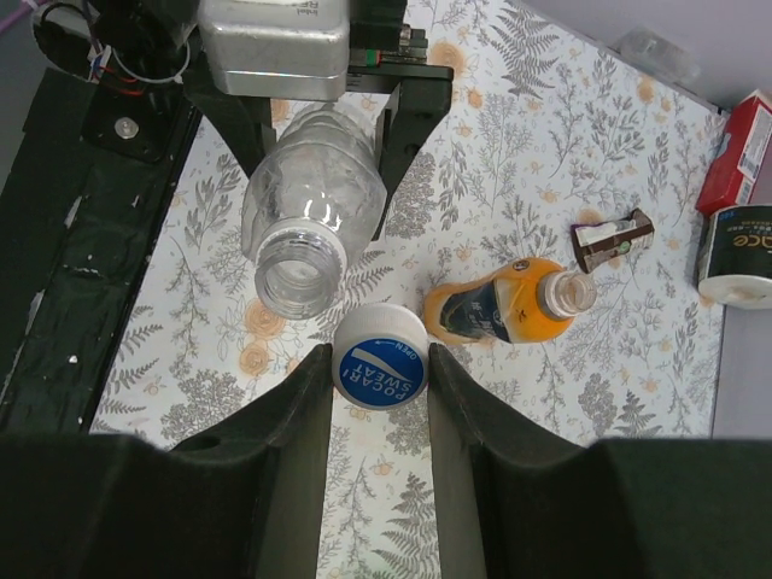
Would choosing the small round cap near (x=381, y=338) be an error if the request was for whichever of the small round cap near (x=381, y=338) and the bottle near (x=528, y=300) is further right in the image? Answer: yes
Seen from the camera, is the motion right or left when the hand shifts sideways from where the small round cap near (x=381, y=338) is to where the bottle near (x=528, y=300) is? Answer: right
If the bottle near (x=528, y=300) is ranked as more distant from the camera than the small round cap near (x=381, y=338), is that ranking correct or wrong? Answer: correct
